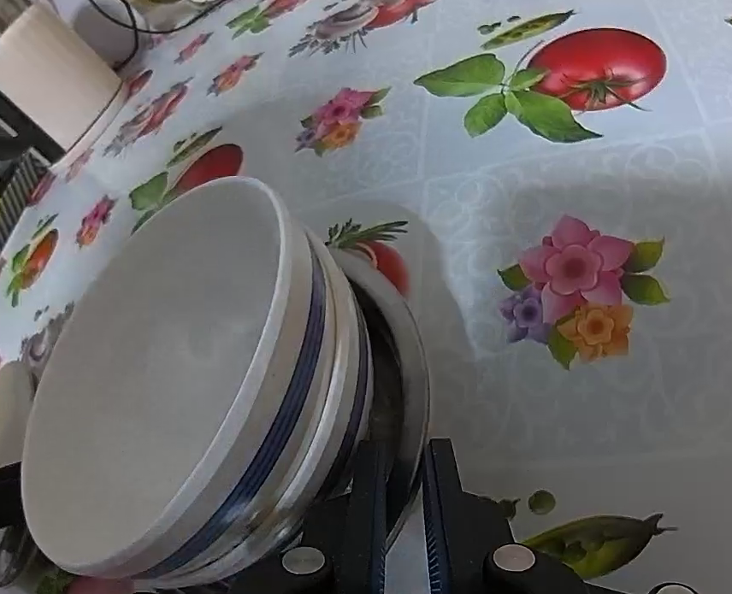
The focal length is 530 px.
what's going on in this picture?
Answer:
a gripper with black jaws is holding onto the edge of some stacked dishes, with a white bowl on top, over a tablecloth printed with flowers and vegetables.
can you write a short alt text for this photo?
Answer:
tilted stack of bowls next to black gripper jaws on a colorful patterned tablecloth.
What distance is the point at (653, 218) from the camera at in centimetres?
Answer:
16.4
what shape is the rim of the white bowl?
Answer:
round
